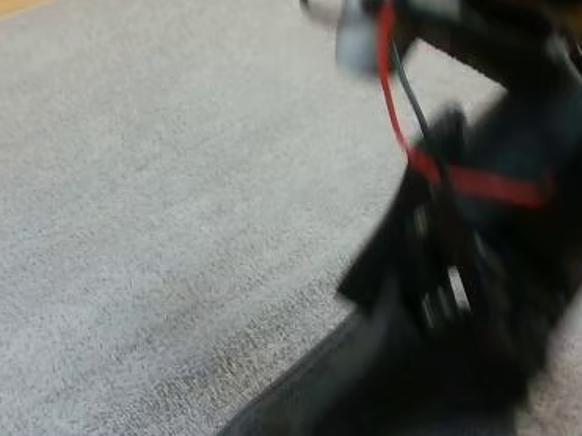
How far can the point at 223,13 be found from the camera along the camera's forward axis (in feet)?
1.955

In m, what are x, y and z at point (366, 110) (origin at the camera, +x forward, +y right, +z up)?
(0.554, 0.043, 0.062)

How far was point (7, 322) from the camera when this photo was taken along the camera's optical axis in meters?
0.412

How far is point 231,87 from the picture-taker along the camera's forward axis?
0.548m

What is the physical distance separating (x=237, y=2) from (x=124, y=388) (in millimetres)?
296

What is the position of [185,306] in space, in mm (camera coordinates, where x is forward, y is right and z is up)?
(433, -48, -40)

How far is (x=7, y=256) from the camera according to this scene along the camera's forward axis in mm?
438

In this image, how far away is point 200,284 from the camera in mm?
443

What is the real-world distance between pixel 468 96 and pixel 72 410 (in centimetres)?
33.1

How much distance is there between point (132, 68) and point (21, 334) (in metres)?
0.195

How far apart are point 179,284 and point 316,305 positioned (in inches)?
2.53

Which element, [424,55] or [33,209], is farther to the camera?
[424,55]

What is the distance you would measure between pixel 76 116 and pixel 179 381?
17.7 cm

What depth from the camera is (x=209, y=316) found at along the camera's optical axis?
430mm

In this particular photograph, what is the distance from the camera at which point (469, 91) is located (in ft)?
1.987

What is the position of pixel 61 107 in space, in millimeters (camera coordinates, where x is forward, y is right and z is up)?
(515, -122, 59)

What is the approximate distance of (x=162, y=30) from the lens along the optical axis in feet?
1.890

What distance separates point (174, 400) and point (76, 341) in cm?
5.2

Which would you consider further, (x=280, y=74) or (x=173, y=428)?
(x=280, y=74)

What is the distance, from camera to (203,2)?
0.603 m
